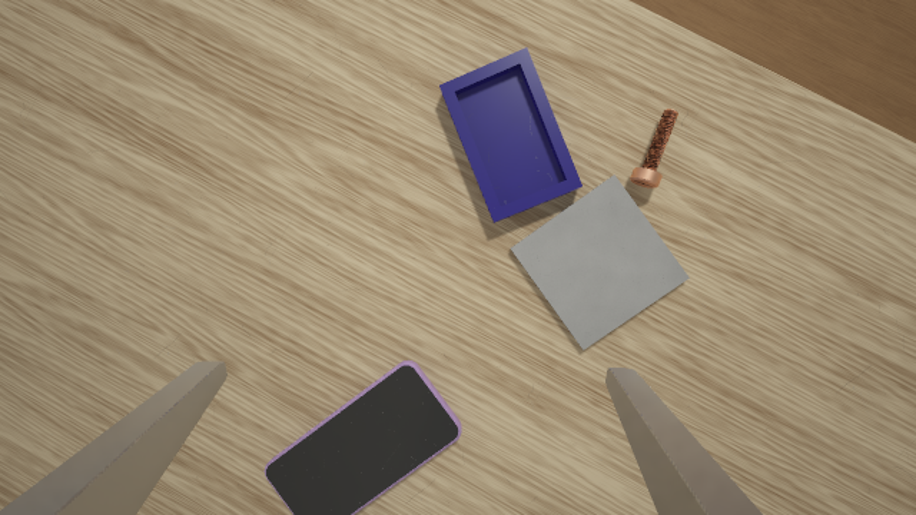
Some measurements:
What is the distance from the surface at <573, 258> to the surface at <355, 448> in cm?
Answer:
20.8
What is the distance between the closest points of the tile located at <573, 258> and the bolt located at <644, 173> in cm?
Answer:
0.6
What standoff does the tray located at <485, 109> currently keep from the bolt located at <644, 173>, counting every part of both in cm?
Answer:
3.4
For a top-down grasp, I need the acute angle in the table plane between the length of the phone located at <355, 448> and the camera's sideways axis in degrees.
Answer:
37
